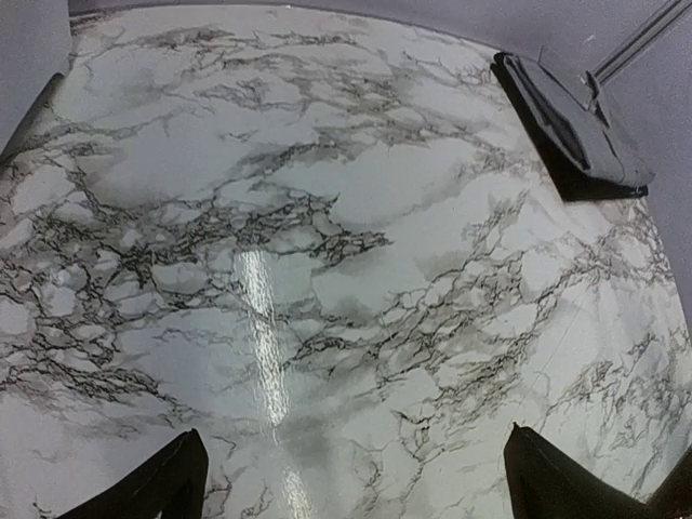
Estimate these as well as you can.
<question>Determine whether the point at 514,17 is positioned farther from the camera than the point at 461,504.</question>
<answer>Yes</answer>
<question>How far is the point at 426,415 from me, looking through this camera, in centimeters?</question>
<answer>Roughly 25.6 cm from the viewpoint.</answer>
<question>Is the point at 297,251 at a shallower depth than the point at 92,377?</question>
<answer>No</answer>
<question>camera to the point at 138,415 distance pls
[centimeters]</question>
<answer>About 19.3 cm.</answer>
